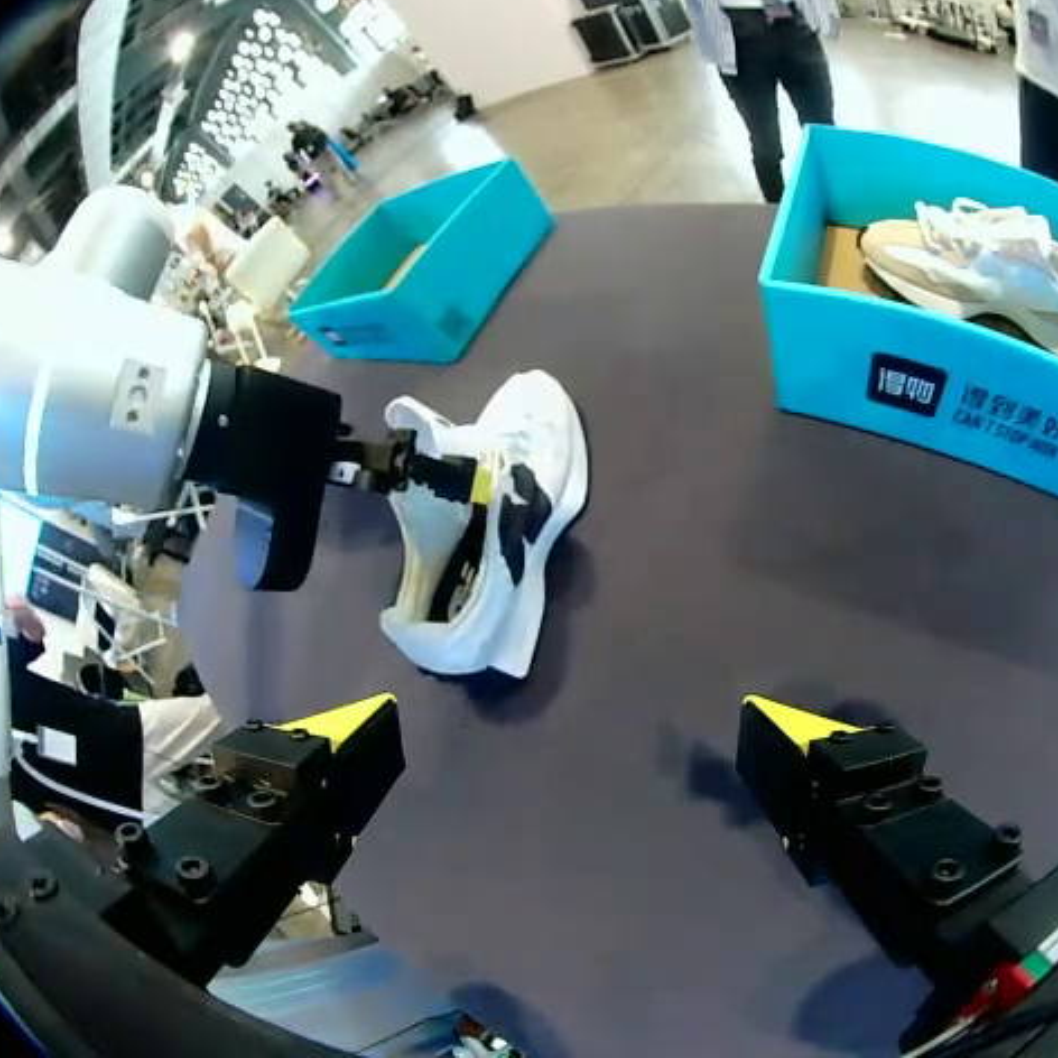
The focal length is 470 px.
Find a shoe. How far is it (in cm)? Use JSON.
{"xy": [467, 610], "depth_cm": 32.8}
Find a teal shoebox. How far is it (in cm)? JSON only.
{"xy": [877, 364], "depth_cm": 25.6}
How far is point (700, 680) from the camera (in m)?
0.32
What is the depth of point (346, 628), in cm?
49.3
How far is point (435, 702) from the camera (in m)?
0.41
